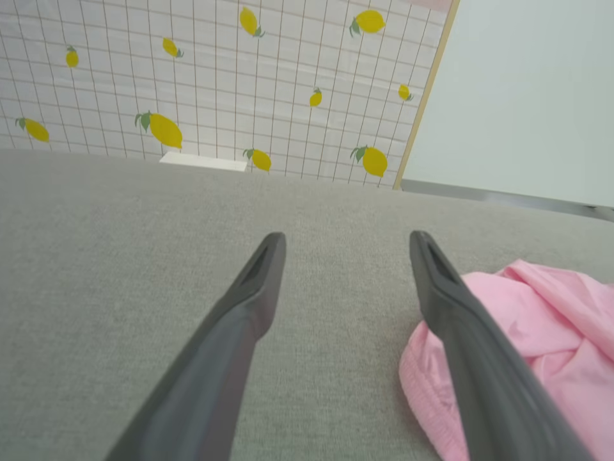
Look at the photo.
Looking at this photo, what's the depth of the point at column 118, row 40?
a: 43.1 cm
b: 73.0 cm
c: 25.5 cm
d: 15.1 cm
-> b
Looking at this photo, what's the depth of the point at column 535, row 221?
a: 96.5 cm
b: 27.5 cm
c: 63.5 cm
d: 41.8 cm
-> d
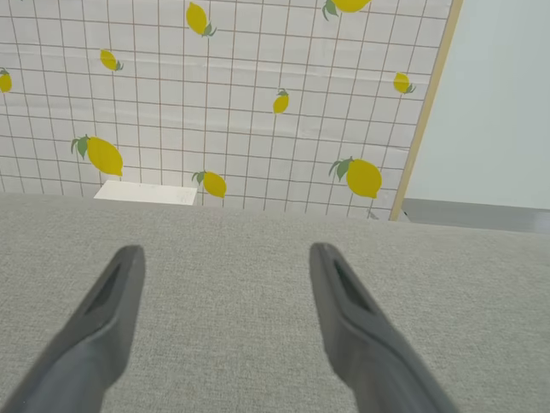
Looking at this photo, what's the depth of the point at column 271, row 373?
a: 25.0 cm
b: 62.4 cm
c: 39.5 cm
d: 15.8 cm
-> a
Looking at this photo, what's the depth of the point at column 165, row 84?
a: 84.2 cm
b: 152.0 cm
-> a
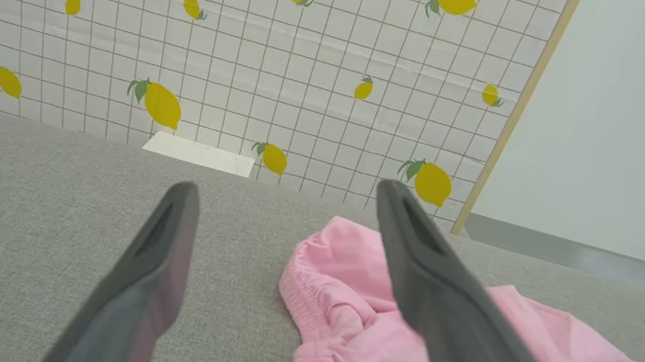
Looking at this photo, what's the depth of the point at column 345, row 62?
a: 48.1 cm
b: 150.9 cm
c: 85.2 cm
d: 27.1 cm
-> c
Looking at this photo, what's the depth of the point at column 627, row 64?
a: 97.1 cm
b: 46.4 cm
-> a
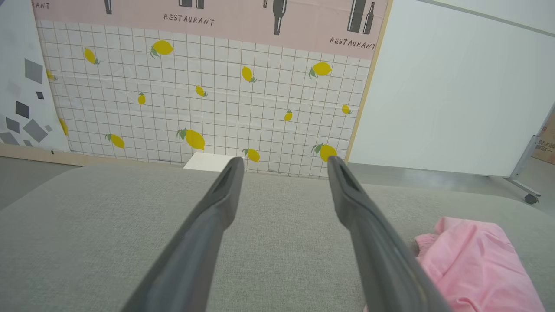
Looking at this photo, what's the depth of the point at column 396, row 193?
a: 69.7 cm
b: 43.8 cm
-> b
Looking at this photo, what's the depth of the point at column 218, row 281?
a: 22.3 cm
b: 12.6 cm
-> a
